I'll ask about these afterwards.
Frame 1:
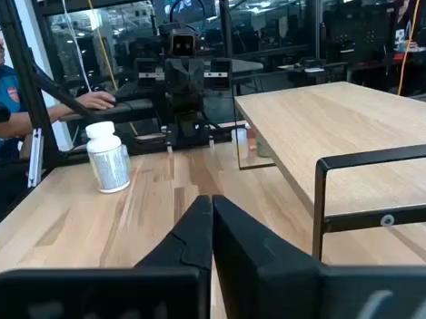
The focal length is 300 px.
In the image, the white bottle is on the left.
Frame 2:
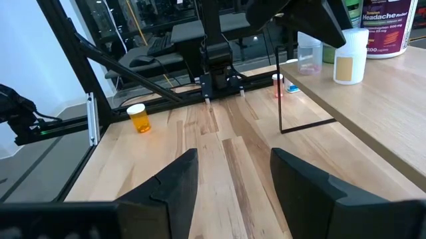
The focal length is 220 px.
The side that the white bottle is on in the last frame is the right.
